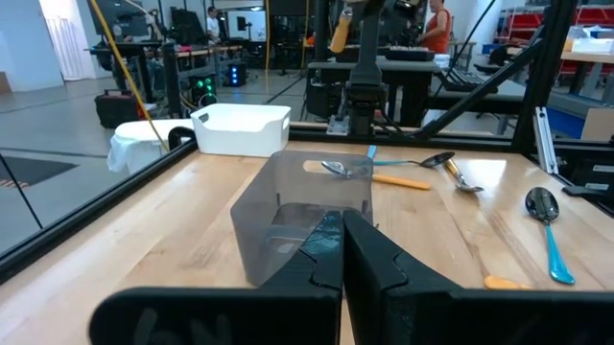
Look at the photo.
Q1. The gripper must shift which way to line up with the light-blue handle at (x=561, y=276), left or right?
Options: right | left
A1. right

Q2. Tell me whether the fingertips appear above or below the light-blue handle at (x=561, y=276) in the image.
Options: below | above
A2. above

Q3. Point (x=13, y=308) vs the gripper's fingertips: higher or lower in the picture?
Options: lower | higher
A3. lower

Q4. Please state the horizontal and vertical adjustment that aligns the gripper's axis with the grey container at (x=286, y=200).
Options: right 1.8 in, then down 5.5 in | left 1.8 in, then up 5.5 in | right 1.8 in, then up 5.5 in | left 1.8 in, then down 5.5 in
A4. left 1.8 in, then down 5.5 in

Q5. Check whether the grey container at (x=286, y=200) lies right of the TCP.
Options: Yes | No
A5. No

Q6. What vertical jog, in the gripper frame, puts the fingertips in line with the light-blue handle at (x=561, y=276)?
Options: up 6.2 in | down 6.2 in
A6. down 6.2 in

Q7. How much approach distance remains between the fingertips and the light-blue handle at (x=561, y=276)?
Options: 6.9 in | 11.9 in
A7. 6.9 in

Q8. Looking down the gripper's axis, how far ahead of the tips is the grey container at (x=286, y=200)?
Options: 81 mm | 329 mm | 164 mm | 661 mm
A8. 329 mm

